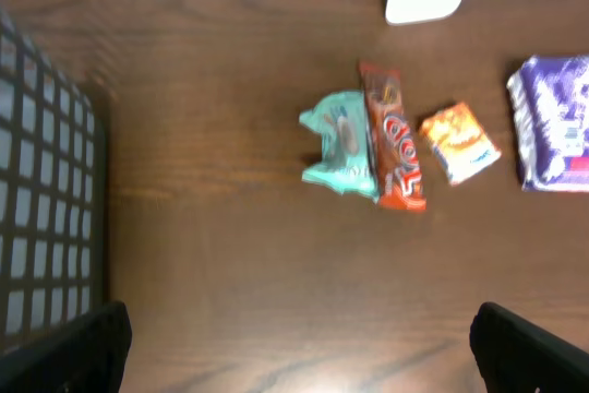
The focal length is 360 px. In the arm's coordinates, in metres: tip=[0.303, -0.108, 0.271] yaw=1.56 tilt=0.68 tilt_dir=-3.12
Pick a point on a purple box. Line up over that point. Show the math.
Purple box: at (577, 94)
Spot straight below the gripper: (303, 290)
Error right in the picture ≈ 0.263 m
Error up in the picture ≈ 0.188 m
Picture right, in the arm's axes = (cos(yaw), sin(yaw)) = (cos(1.56), sin(1.56)) = (0.011, 1.000)
Picture up, in the arm's axes = (-sin(yaw), cos(yaw)) = (-1.000, 0.011)
Move = error right · picture right + error up · picture up = 0.263 · (0.011, 1.000) + 0.188 · (-1.000, 0.011) = (-0.185, 0.265) m
Goal = tip + move = (0.303, -0.108) + (-0.185, 0.265) = (0.118, 0.157) m
Distance to move = √((-0.185)² + 0.265²) = 0.323 m
Lined up before moving (within 0.02 m)? 0.323 ≥ 0.02, so no
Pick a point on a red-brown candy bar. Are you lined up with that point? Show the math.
Red-brown candy bar: at (396, 162)
Spot straight below the gripper: (303, 290)
Error right in the picture ≈ 0.093 m
Error up in the picture ≈ 0.128 m
Picture right, in the arm's axes = (cos(yaw), sin(yaw)) = (cos(1.56), sin(1.56)) = (0.011, 1.000)
Picture up, in the arm's axes = (-sin(yaw), cos(yaw)) = (-1.000, 0.011)
Move = error right · picture right + error up · picture up = 0.093 · (0.011, 1.000) + 0.128 · (-1.000, 0.011) = (-0.127, 0.094) m
Goal = tip + move = (0.303, -0.108) + (-0.127, 0.094) = (0.176, -0.014) m
Distance to move = √((-0.127)² + 0.094²) = 0.158 m
Lined up (within 0.02 m)? 0.158 ≥ 0.02, so no
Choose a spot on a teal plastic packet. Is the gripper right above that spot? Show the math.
Teal plastic packet: at (337, 119)
Spot straight below the gripper: (303, 290)
Error right in the picture ≈ 0.034 m
Error up in the picture ≈ 0.172 m
Picture right, in the arm's axes = (cos(yaw), sin(yaw)) = (cos(1.56), sin(1.56)) = (0.011, 1.000)
Picture up, in the arm's axes = (-sin(yaw), cos(yaw)) = (-1.000, 0.011)
Move = error right · picture right + error up · picture up = 0.034 · (0.011, 1.000) + 0.172 · (-1.000, 0.011) = (-0.172, 0.036) m
Goal = tip + move = (0.303, -0.108) + (-0.172, 0.036) = (0.131, -0.072) m
Distance to move = √((-0.172)² + 0.036²) = 0.176 m
Lined up (within 0.02 m)? 0.176 ≥ 0.02, so no
